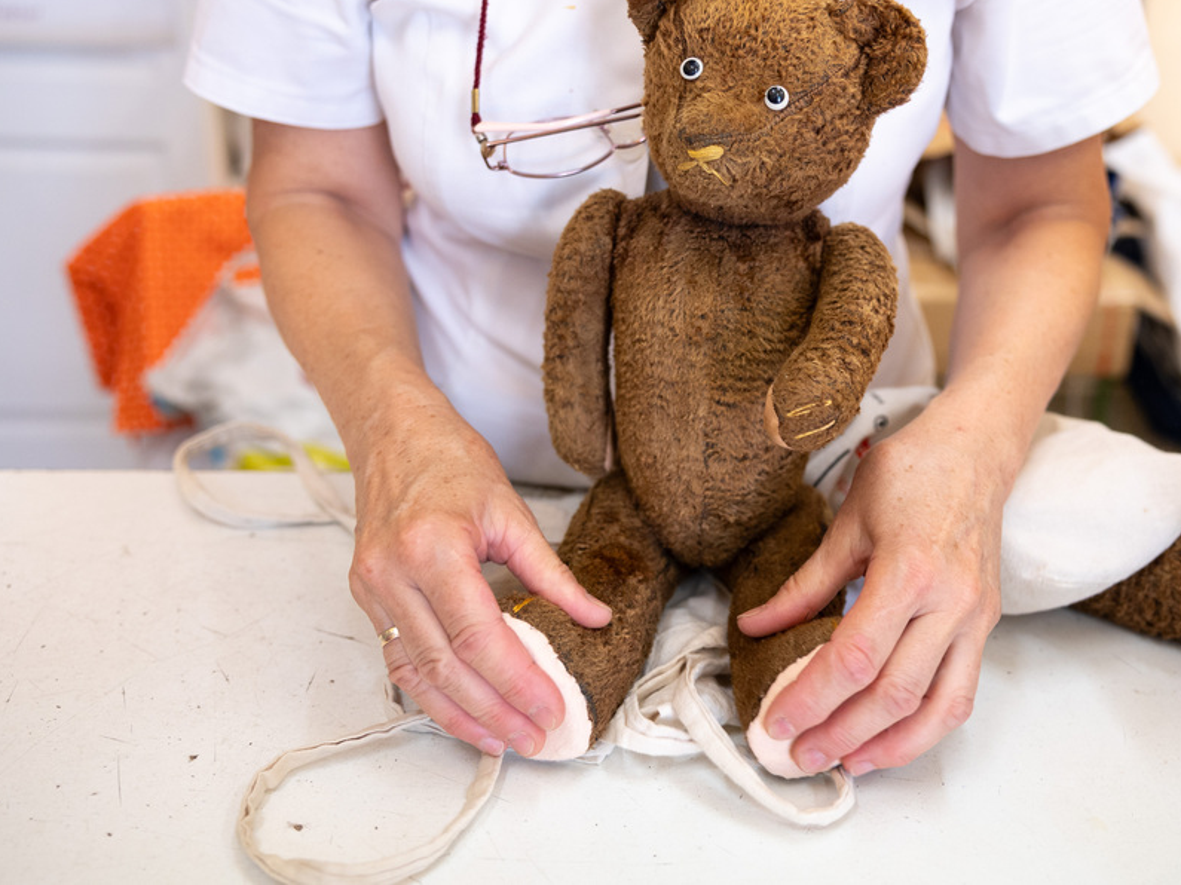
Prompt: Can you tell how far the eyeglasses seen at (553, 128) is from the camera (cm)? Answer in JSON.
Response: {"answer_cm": 71.1}

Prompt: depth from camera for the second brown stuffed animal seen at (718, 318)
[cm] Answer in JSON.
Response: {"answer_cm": 66.9}

